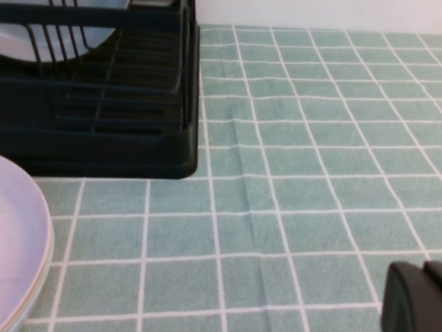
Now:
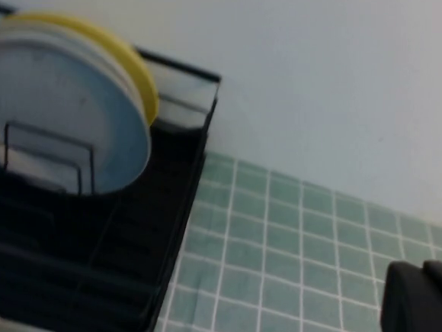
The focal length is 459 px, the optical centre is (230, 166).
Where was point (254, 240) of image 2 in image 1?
[276, 76]
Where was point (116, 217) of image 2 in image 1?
[121, 80]
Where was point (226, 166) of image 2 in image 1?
[224, 30]
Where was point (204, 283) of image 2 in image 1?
[237, 114]
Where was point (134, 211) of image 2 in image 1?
[138, 73]
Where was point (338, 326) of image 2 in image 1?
[397, 119]
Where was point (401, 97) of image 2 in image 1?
out of view
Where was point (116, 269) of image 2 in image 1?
[136, 115]
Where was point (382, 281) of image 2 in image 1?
[426, 80]
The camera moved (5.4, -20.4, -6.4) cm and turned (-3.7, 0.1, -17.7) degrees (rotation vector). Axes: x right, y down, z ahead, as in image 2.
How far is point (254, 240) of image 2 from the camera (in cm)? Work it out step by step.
Same point in image 1: (276, 76)
Lens distortion: small
With the camera's turn undone = (276, 76) rotated by (3.7, -0.1, 17.7) degrees = (306, 64)
Parallax in y = 64 - 240 = -176 px
Pixels from centre = 64 - 166 = -102 px
Depth = (focal length * move down - pixels from centre * move ahead) / parallax = (459 * (-20.4) - (-102) * (-6.4)) / (-176) = (-9363.6 - 652.8) / (-176) = -10016.4 / (-176) = 56.9 cm
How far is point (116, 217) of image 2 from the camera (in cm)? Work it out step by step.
Same point in image 1: (121, 80)
Lens distortion: small
With the camera's turn undone = (121, 80) rotated by (3.7, -0.1, 17.7) degrees = (155, 19)
Parallax in y = 19 - 217 = -198 px
Pixels from centre = 19 - 166 = -147 px
Depth = (focal length * move down - pixels from centre * move ahead) / parallax = (459 * (-20.4) - (-147) * (-6.4)) / (-198) = (-9363.6 - 940.8) / (-198) = -10304.4 / (-198) = 52.0 cm
